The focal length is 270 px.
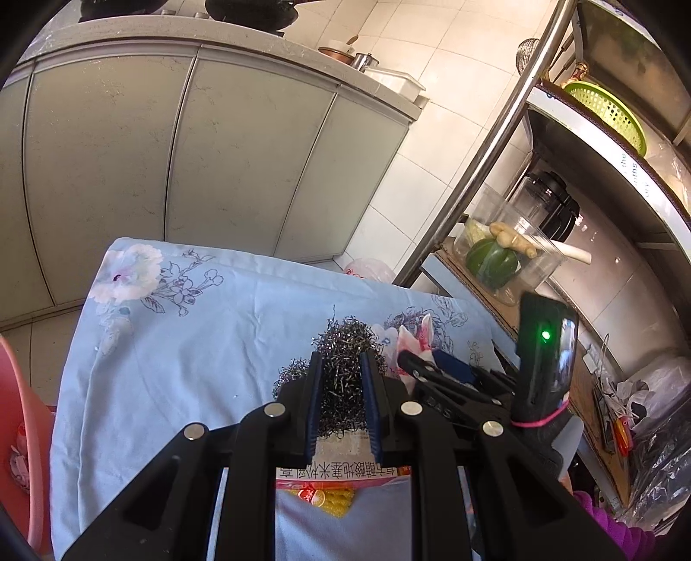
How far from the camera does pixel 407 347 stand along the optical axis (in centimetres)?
25.4

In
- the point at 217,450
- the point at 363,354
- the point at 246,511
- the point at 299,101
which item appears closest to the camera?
the point at 246,511

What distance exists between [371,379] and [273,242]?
848 mm

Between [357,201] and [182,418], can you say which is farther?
[357,201]

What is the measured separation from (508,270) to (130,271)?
54.6 centimetres

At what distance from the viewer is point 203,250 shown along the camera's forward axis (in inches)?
9.98

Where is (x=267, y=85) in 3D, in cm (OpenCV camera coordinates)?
(-17.5, -48.2, 45.9)

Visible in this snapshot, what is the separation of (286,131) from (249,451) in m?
0.721

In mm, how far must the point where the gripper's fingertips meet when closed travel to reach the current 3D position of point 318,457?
67

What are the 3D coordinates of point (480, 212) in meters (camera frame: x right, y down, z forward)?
(0.247, -0.148, 0.421)

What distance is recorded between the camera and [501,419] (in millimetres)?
123

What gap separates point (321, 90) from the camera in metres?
0.546

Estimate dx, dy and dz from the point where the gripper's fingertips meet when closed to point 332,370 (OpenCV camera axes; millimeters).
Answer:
(-5, 4, 1)

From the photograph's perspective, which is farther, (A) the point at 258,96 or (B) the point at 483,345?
(A) the point at 258,96

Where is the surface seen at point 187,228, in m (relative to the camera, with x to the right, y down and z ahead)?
(-0.422, -0.176, 0.619)

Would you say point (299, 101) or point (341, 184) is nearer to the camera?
point (299, 101)

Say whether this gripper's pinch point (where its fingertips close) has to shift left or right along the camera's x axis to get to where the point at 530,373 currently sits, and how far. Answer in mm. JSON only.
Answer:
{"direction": "right", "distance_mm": 107}

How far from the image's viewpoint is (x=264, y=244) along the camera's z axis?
2.819 ft

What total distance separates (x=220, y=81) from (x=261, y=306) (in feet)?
1.695

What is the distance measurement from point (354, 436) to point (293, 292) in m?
0.161

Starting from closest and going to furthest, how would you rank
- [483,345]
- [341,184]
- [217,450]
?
[217,450]
[483,345]
[341,184]

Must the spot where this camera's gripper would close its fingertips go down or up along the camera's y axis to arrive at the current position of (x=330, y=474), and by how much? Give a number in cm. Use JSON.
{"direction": "down", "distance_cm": 7.5}

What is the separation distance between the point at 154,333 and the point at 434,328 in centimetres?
32.4

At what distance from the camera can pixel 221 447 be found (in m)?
0.066

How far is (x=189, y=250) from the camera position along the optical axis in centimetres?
24.6

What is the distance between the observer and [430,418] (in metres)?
0.072

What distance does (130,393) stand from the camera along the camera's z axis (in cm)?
13.7
